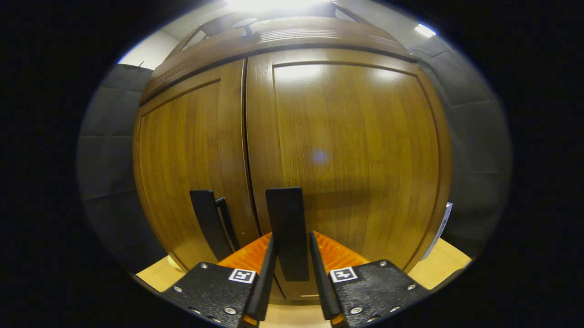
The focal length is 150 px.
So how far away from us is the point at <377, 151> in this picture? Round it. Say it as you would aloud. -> Fourteen centimetres.
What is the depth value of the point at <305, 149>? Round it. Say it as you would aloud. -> Fourteen centimetres.
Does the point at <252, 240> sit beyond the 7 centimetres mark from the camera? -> Yes.
